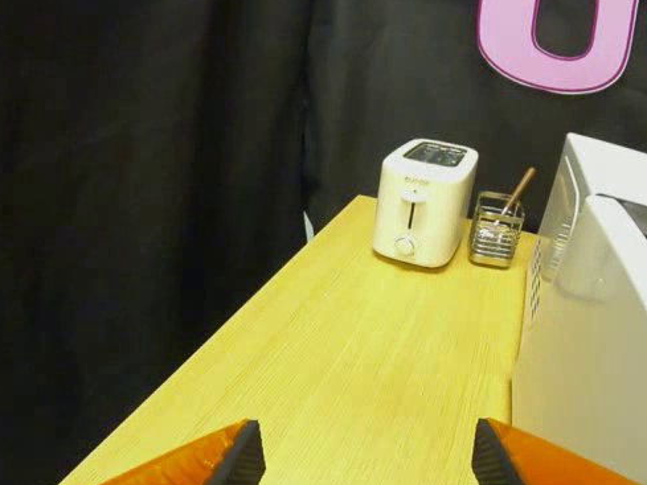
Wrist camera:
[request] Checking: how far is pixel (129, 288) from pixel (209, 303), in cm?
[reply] Estimated: 23.5 cm.
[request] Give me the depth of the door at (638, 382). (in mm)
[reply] It's about 159 mm away.
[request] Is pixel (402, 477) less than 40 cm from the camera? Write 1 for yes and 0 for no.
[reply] 1
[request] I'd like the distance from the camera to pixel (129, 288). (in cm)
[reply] Pixel (129, 288) sits about 55.5 cm away.
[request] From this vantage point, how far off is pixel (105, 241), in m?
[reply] The camera is 0.502 m from pixel (105, 241).
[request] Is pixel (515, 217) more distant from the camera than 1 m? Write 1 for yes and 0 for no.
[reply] 0
